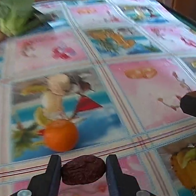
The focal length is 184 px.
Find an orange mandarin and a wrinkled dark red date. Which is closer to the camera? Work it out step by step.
Orange mandarin: at (61, 135), depth ≈ 15.9 cm
Wrinkled dark red date: at (82, 174), depth ≈ 11.6 cm
Comparison: 11.6 < 15.9
Answer: wrinkled dark red date
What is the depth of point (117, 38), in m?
0.329
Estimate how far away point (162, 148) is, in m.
0.171
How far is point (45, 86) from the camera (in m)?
0.236
